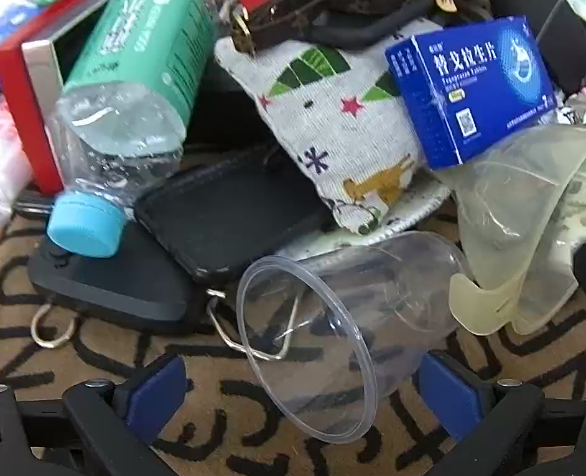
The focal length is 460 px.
What's the range from the camera to the key fob at x=109, y=274 (centimetres)? Round it. Reply in plain English.
The key fob at x=109, y=274 sits 19 cm from the camera.
Is the printed sock at x=339, y=125 less than 9 cm away from where the picture was taken? (Y/N)
N
Depth estimate for pixel x=404, y=2, please. In centimetres, please. Round it. Reply in plain English.
Seen from the camera, pixel x=404, y=2 lies at a depth of 20 cm.
What's the as-the-crow-flies distance from the printed sock at x=339, y=125 to the black wallet at x=227, y=206 (centimetres)? Round it. Reply in plain English.
The printed sock at x=339, y=125 and the black wallet at x=227, y=206 sit about 6 cm from each other.
I need the actual distance from pixel x=404, y=2 to the key fob at x=109, y=274, not the on-screen one. In centimetres, please. Round it. Reply in plain English.
The direct distance between pixel x=404, y=2 and the key fob at x=109, y=274 works out to 19 cm.
What depth does the camera see the black wallet at x=227, y=206 at (centimetres)? Round it. Reply in plain English.
The distance from the camera to the black wallet at x=227, y=206 is 21 cm.
Please determine whether pixel x=33, y=104 is closer to the camera than pixel x=45, y=1. (Y/N)
Y
